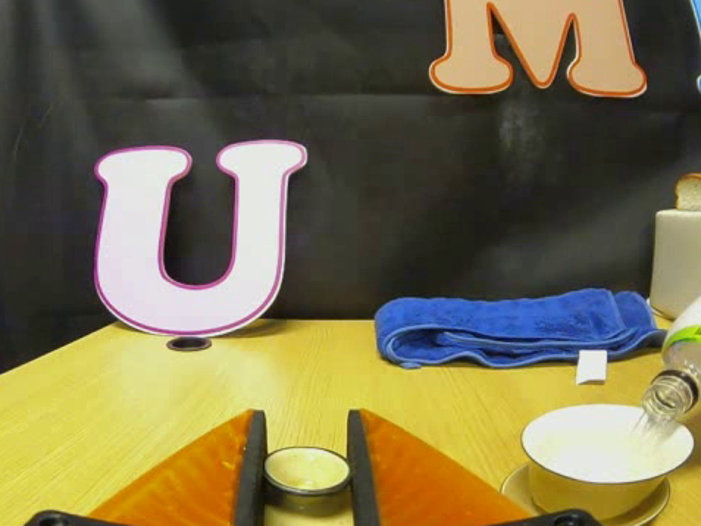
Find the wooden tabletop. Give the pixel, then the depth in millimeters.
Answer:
(31,434), 248 millimeters

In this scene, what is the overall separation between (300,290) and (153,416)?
0.34 m

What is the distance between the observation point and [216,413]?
1.102 ft

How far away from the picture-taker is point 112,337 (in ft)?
1.66

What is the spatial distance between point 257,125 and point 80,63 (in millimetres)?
274

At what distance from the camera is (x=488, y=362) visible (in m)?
0.44

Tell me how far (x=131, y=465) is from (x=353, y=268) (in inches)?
17.03

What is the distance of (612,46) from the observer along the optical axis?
1.667 ft

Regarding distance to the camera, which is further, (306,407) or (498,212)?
(498,212)

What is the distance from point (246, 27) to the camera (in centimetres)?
54.0

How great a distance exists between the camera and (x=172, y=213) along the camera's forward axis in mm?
586

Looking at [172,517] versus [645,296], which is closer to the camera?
[172,517]

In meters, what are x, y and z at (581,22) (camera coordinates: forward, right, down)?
(0.500, 0.322, -0.349)

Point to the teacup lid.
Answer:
[307,514]

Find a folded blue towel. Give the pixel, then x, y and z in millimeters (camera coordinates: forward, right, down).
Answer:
(516, 326), at (495, 183, 84)

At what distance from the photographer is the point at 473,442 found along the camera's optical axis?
0.969 feet

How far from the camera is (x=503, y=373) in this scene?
423 millimetres

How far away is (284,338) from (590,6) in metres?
0.64

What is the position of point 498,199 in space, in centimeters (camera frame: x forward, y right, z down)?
(59.1, 19.6, -9.1)

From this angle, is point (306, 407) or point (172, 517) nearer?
point (172, 517)

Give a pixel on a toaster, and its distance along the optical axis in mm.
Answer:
(700,250), 444 mm
